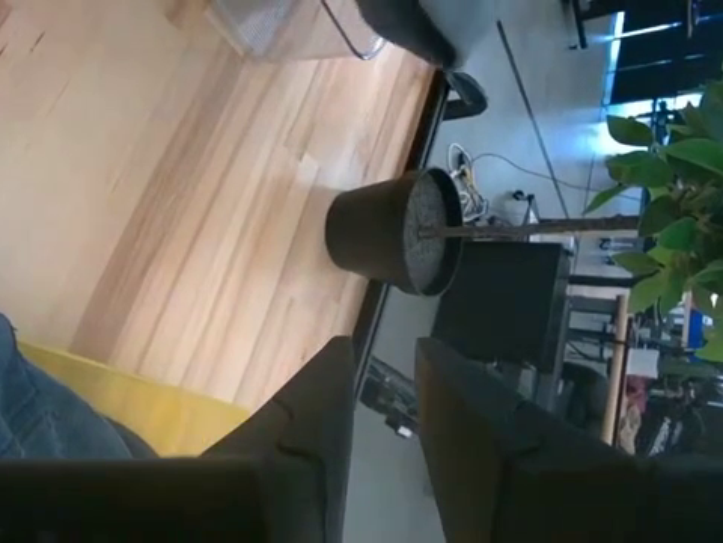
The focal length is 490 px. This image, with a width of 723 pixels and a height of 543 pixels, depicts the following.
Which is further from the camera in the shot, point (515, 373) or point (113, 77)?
point (515, 373)

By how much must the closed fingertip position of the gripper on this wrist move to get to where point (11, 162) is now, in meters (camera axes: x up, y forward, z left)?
(0.078, 0.145, 0.195)

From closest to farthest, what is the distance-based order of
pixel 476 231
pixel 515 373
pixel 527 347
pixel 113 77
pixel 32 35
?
pixel 32 35 → pixel 113 77 → pixel 476 231 → pixel 527 347 → pixel 515 373

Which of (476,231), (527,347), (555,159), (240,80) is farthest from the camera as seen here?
(555,159)

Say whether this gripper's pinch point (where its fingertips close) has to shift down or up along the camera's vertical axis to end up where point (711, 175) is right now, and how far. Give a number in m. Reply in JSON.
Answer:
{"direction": "up", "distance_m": 0.072}

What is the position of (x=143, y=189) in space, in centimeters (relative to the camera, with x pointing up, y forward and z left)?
(5.5, 31.8, 14.5)

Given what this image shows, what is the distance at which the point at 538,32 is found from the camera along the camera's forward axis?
3.555m

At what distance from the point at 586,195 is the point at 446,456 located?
5.561 m

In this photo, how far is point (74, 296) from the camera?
0.940 ft

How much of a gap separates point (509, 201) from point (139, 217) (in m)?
3.241

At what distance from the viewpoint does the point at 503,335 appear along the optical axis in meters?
2.329

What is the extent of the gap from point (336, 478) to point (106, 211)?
280mm

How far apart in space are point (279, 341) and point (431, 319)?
206.0cm

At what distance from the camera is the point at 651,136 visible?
32.0 centimetres

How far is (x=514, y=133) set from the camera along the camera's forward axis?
3284 millimetres

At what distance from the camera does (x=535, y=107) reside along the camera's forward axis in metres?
3.609

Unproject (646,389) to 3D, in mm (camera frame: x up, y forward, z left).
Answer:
(-656, 2743, -1579)

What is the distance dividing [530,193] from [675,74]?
2323mm

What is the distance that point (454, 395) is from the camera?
0.082 meters

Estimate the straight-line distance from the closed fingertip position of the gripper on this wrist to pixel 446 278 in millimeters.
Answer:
384

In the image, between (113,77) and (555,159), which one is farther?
(555,159)

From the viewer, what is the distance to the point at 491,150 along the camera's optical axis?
2.990m

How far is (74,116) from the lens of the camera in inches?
10.98

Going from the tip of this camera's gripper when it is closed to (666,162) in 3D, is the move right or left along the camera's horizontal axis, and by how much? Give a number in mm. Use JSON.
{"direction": "right", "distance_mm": 181}

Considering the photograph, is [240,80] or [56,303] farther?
[240,80]

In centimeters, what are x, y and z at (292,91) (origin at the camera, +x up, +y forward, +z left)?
(15.8, 42.7, 6.1)
